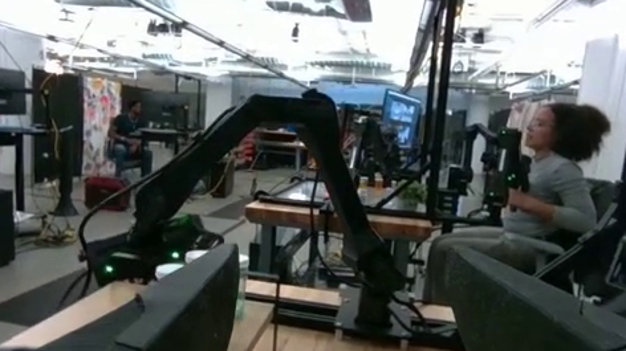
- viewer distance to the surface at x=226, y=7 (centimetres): 501.0
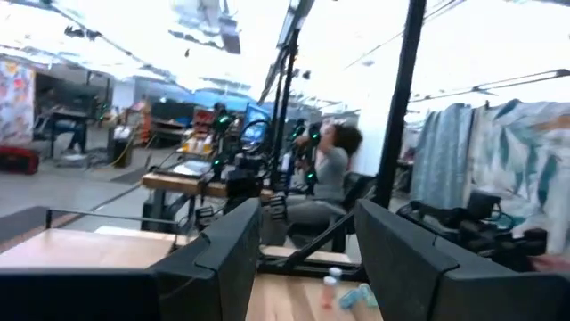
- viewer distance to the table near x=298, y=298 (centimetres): 65.4
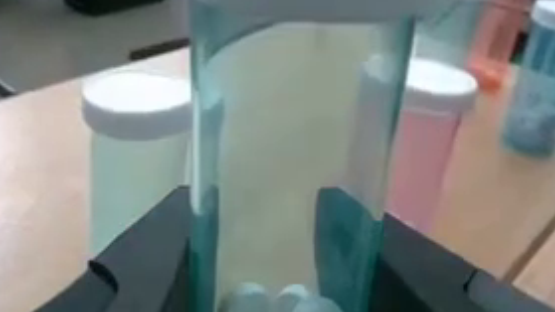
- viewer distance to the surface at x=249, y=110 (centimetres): 6.8
